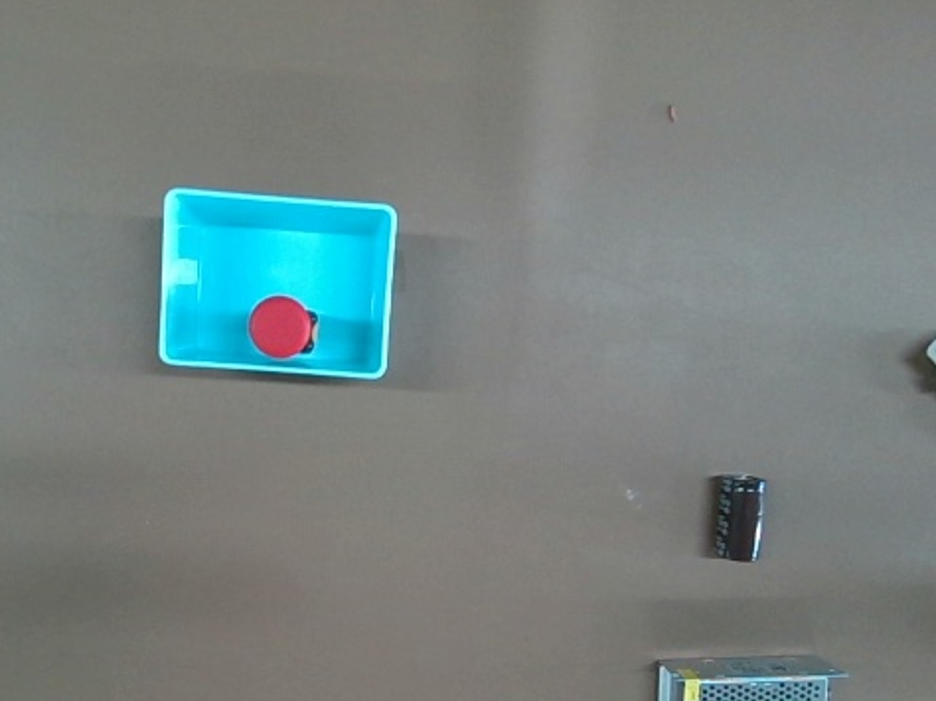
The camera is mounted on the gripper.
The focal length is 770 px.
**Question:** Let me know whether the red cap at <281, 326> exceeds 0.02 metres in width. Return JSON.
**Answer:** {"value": true}

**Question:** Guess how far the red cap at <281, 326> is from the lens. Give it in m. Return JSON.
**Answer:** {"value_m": 0.476}

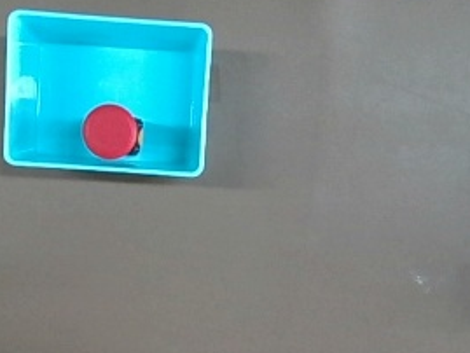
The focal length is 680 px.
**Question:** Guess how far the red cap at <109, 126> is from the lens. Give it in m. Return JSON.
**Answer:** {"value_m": 0.475}

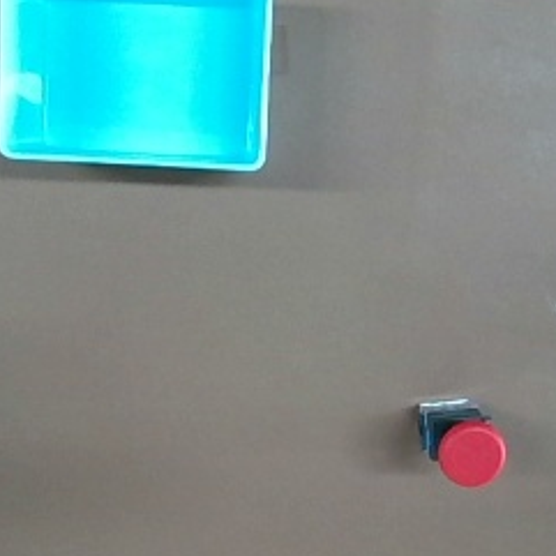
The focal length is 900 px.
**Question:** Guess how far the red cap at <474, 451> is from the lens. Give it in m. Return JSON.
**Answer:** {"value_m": 0.508}

